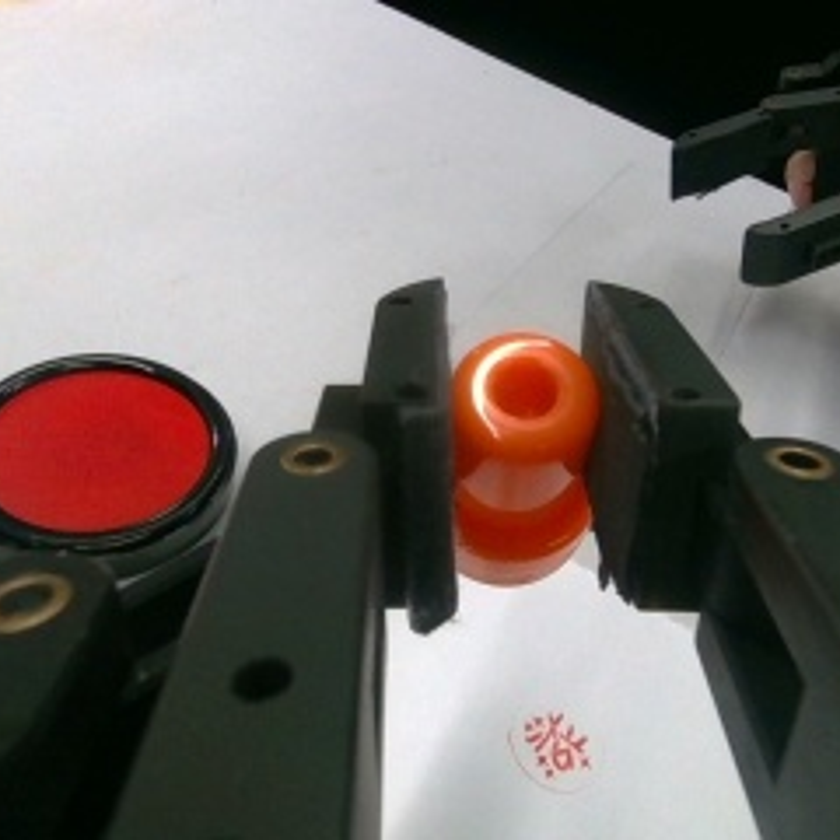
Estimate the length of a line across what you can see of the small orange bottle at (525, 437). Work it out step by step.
True size ≈ 3.5 cm
Edge pixels: (525, 334), (525, 582)
Apparent size = 582 − 334 = 248 px
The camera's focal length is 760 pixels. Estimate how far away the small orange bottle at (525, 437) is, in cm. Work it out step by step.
Depth = focal length × true size ÷ apparent size = 760 × 3.5 ÷ 248 = 10.7 cm
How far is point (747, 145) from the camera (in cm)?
28.6
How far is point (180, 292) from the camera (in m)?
0.26
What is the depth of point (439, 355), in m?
0.09
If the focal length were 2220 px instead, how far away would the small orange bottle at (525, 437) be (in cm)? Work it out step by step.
Depth = focal length × true size ÷ apparent size = 2220 × 3.5 ÷ 248 = 31.3 cm
